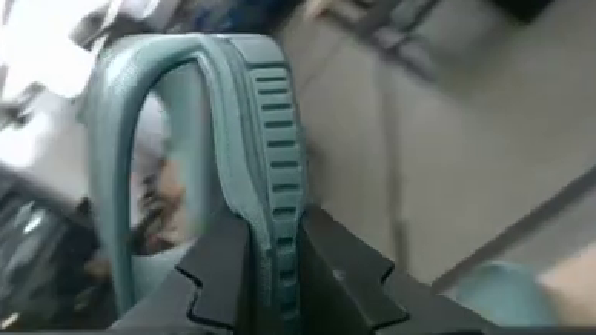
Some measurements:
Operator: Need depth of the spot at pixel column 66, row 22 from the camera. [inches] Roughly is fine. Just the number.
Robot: 184
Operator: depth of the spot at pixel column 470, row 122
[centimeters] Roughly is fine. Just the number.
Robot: 253
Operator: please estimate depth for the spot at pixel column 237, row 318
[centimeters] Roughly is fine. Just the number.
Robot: 6
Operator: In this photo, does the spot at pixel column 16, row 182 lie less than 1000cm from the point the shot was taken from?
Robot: yes
